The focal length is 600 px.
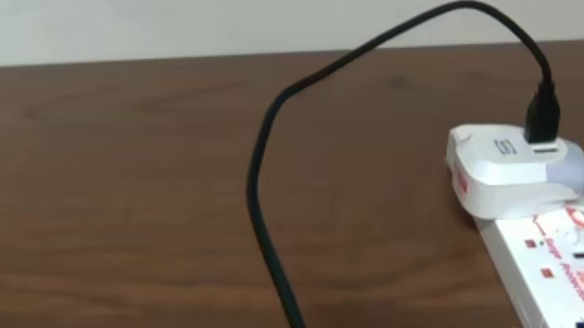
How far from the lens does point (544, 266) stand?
31.0cm

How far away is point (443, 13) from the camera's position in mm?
610

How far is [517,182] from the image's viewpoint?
0.330m

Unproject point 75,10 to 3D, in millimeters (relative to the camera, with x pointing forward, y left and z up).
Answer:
(591, 220, 157)

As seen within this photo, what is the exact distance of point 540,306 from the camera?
0.946 feet

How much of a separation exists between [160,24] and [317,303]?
0.384 meters

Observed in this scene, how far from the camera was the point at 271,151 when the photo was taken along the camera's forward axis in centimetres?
45.7

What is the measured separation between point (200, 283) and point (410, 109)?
252mm

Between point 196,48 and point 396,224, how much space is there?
0.331 metres

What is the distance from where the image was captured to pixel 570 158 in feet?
1.104

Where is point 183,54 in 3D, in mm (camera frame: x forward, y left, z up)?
(621, 115, 116)

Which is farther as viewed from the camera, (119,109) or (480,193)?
(119,109)

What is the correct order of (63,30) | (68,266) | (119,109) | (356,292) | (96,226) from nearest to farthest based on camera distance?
1. (356,292)
2. (68,266)
3. (96,226)
4. (119,109)
5. (63,30)

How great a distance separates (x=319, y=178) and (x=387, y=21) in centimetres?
25.4

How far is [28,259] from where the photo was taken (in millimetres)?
361

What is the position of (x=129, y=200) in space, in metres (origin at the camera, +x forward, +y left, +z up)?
(0.410, 0.114, -0.025)

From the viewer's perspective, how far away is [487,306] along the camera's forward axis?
1.052 ft

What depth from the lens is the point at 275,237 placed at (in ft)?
1.226

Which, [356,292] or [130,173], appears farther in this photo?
[130,173]

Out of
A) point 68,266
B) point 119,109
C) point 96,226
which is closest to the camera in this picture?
point 68,266

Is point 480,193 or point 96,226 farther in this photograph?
point 96,226

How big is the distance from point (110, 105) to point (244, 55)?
0.503ft

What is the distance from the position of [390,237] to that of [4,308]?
9.02 inches
